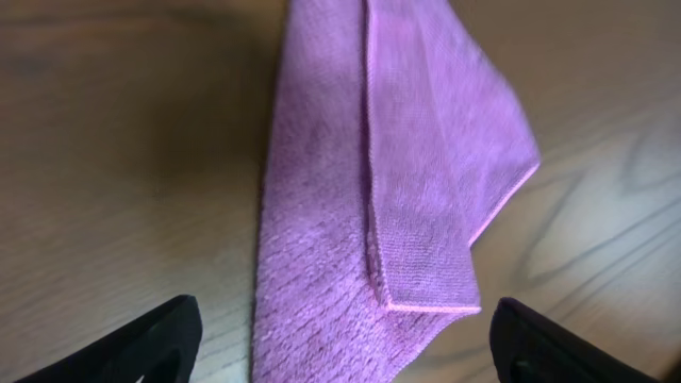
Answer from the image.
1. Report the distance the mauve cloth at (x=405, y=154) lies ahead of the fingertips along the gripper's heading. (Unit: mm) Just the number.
125
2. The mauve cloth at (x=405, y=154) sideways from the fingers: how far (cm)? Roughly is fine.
right 4
